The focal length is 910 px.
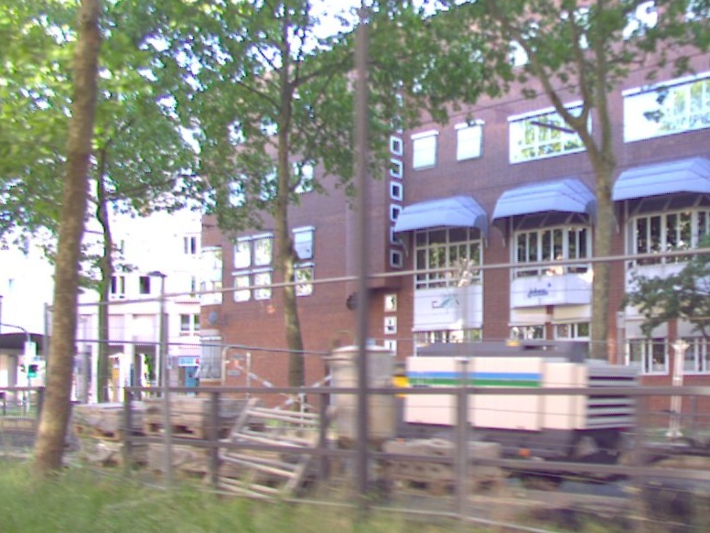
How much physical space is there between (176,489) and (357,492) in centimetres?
175

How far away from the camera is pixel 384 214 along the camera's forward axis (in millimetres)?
41749

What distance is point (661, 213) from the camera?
3178 cm

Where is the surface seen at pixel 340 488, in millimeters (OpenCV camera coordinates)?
(-105, 1735, 7349)

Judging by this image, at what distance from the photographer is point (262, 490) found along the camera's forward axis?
7.88 metres

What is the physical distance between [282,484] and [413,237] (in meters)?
33.9

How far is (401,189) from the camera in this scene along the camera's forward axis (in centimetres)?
4255

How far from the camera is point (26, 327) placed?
237ft

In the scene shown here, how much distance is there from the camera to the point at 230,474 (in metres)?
9.03

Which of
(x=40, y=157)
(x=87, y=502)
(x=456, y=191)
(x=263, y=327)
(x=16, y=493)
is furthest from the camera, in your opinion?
(x=263, y=327)

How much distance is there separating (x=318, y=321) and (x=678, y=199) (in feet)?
65.6

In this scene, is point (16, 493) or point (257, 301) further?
point (257, 301)

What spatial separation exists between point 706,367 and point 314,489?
26065mm

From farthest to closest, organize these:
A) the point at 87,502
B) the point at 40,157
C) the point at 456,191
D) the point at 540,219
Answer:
the point at 456,191
the point at 540,219
the point at 40,157
the point at 87,502

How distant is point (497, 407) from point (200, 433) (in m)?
3.12

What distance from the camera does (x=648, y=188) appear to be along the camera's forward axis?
30987 millimetres

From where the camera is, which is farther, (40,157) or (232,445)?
(40,157)

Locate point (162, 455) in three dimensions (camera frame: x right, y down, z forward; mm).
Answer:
(-2080, 2047, 10474)

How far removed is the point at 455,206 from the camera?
38474 mm

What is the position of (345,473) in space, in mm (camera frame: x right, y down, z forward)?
(-77, 1791, 8145)

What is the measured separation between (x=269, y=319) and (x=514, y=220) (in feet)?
52.5

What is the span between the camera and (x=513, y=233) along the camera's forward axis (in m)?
36.5

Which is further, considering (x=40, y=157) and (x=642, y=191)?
(x=642, y=191)
